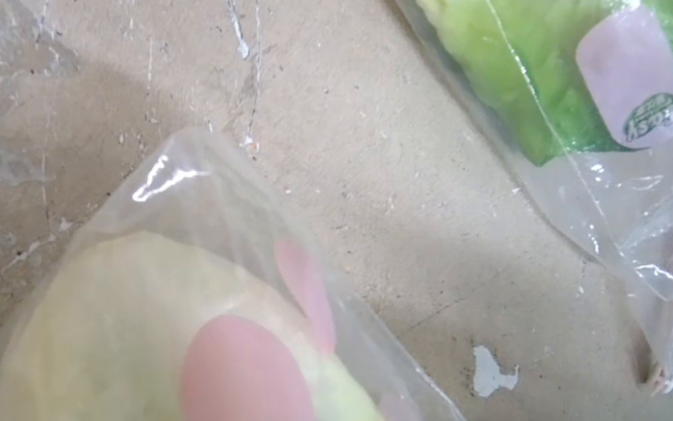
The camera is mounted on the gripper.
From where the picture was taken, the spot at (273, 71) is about 21.9 cm away.
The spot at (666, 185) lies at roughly 28.6 cm from the camera.
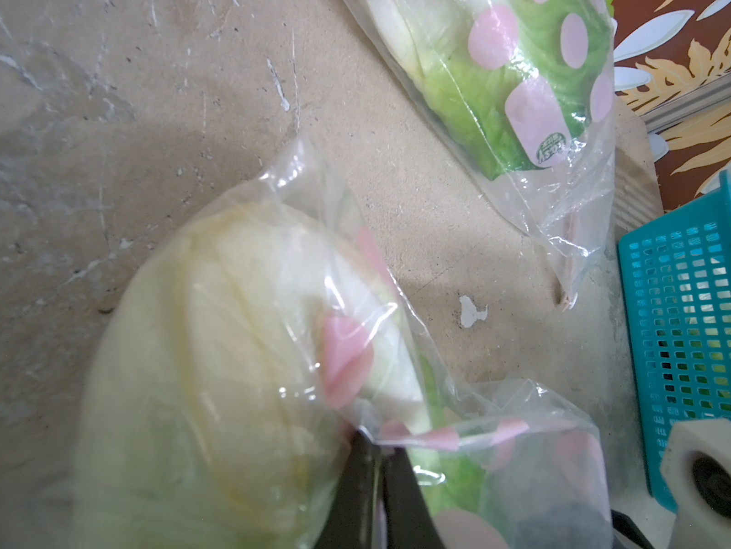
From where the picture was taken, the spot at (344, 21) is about 19.3 cm away.
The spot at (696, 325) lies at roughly 28.5 cm from the camera.
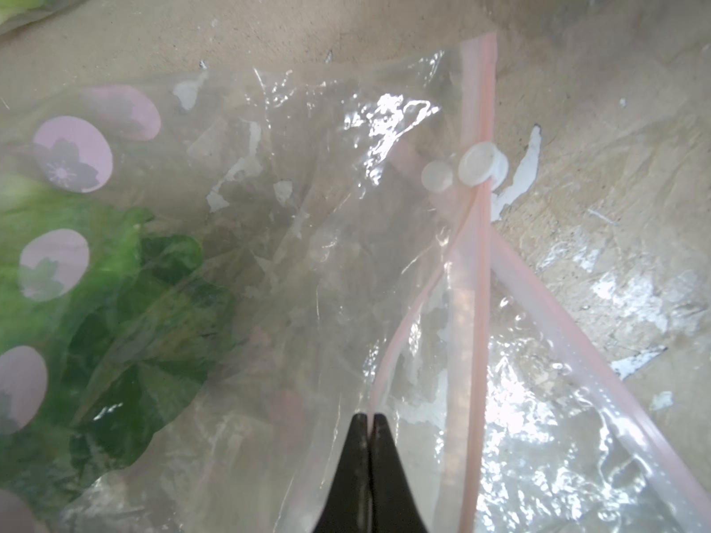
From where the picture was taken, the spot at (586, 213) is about 14.0 cm away.
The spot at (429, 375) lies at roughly 16.3 cm from the camera.
